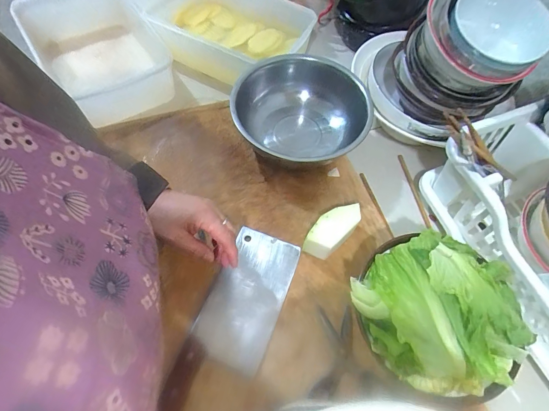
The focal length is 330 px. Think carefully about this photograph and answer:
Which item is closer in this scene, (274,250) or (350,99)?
(274,250)

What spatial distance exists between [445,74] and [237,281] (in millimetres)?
466

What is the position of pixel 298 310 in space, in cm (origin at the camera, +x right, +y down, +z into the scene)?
(3.5, 15.0, 47.3)

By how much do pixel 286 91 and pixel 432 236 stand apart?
0.373m

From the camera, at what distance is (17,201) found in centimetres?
17.0

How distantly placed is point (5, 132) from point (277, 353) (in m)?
0.386

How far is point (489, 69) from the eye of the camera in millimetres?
492

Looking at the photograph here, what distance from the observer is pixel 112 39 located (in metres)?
0.795

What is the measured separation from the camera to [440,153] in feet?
2.189

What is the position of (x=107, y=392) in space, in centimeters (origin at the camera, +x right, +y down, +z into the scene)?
(-8.6, 9.7, 17.1)

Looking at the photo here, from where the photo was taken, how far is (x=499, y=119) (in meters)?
0.497

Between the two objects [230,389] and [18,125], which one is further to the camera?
[230,389]

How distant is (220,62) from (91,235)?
548 millimetres

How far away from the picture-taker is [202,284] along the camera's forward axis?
481 mm

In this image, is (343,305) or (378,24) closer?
(343,305)

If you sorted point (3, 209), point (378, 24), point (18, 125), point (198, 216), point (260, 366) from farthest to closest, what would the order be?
point (378, 24) → point (260, 366) → point (198, 216) → point (18, 125) → point (3, 209)

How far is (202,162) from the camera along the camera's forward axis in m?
0.579

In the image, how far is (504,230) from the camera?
1.477 feet

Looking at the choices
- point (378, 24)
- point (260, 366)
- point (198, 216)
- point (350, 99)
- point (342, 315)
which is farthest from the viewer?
point (378, 24)

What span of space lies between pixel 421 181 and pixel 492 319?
0.261 m

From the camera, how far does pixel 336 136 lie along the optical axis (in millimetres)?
607

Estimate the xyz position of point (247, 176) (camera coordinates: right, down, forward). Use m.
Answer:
(-0.047, -0.051, 0.570)

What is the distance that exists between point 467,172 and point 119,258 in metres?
0.462
